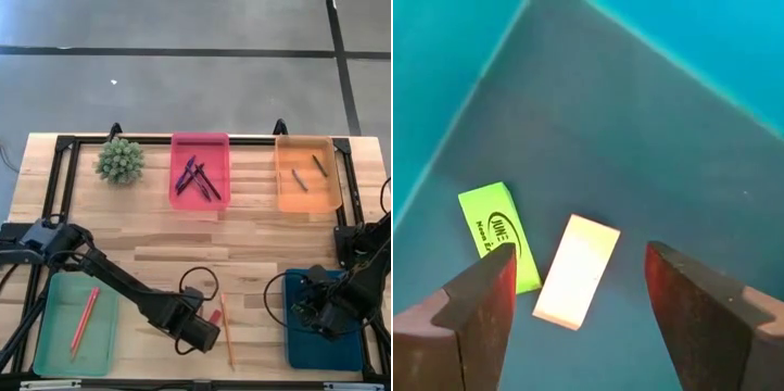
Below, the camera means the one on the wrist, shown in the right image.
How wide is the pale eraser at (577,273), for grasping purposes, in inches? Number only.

0.8

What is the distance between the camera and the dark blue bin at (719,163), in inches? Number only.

5.5

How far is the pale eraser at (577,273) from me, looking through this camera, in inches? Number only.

5.8

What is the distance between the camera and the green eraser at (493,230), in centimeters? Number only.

14.4

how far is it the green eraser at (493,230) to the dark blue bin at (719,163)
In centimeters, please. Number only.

9.5

